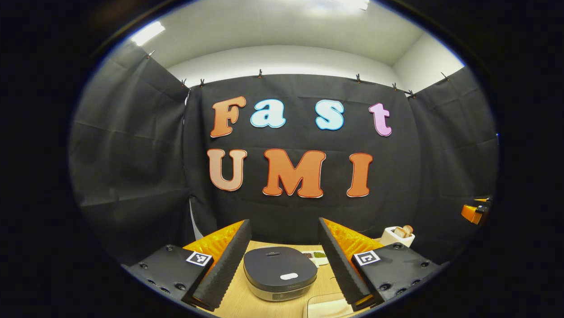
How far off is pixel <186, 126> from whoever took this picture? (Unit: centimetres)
It's roughly 98.6 centimetres from the lens.
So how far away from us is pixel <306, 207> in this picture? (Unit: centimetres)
85.0 centimetres.
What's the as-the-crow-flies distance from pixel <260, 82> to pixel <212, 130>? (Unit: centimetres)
They're about 55.9 centimetres apart.
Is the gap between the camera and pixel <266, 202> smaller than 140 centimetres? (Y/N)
Y
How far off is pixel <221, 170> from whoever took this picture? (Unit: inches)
Approximately 37.3 inches.
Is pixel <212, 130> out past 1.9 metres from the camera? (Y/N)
N
